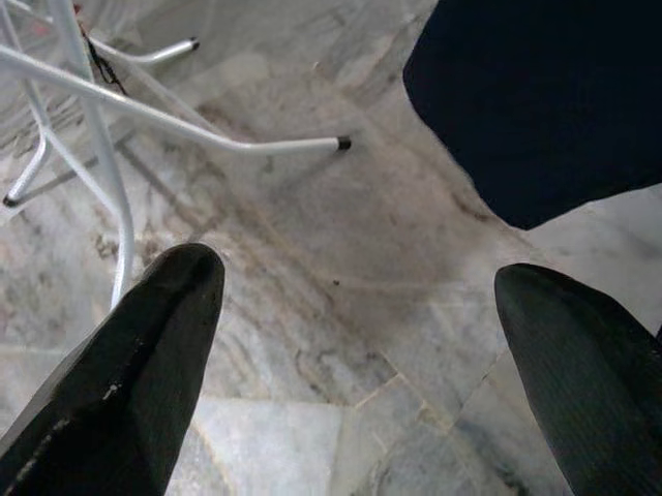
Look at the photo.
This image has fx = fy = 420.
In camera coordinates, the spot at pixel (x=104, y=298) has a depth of 819 millimeters.
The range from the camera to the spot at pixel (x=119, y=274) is 741 millimeters.
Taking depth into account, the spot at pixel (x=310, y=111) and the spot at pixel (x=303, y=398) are 601 millimeters apart.
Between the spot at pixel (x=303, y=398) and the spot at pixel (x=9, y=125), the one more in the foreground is the spot at pixel (x=303, y=398).
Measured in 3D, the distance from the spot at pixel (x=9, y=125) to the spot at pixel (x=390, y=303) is 1104 millimeters.
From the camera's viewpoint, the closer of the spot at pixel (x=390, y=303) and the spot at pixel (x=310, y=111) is the spot at pixel (x=390, y=303).
